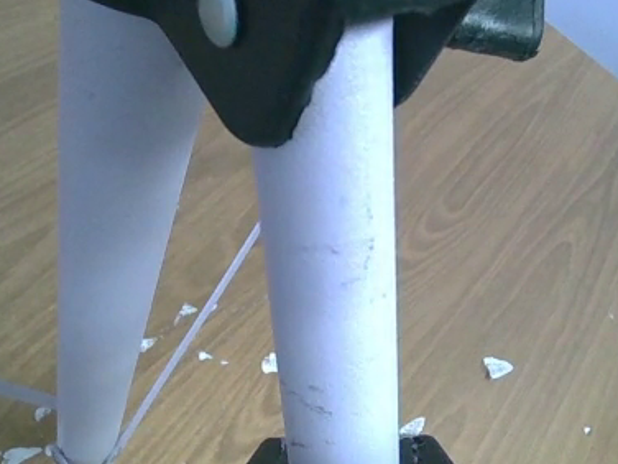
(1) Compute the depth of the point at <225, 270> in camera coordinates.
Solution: 32.3 centimeters
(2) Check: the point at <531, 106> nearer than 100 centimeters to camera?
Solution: Yes
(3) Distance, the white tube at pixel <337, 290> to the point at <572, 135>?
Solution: 46.3 centimeters
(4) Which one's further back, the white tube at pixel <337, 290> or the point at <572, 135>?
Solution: The point at <572, 135>
